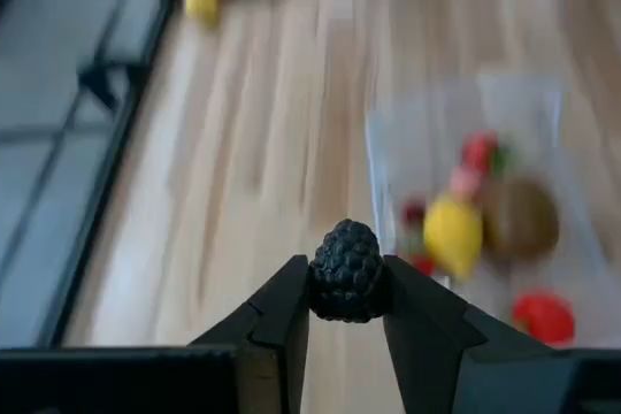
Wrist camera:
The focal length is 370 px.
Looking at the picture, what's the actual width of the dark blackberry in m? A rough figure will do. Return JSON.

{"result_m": 0.02}

